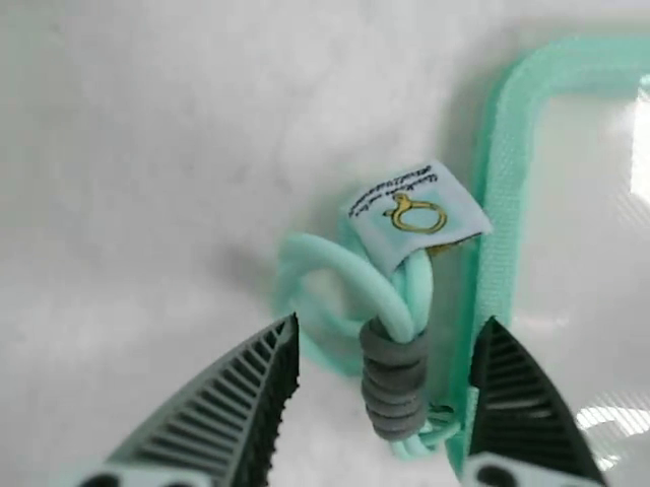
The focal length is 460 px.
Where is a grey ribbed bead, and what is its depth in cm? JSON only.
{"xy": [395, 380], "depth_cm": 9.6}
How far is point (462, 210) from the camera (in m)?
0.099
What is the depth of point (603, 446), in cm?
15.0
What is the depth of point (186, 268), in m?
0.125
